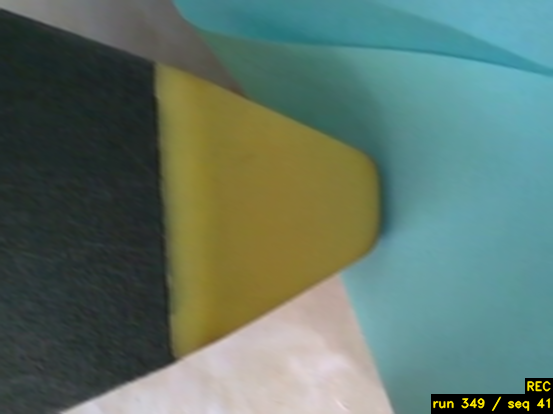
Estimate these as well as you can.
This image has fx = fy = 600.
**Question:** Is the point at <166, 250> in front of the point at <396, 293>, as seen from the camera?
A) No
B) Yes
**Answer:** B)

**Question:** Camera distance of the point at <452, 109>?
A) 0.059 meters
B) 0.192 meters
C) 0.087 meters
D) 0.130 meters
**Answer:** C)

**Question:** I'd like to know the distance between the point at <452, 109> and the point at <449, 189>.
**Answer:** 0.012 meters

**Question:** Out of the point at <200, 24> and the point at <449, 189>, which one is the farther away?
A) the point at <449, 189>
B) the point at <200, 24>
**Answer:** B)

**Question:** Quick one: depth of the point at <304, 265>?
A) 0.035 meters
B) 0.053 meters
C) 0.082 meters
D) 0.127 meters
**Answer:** C)

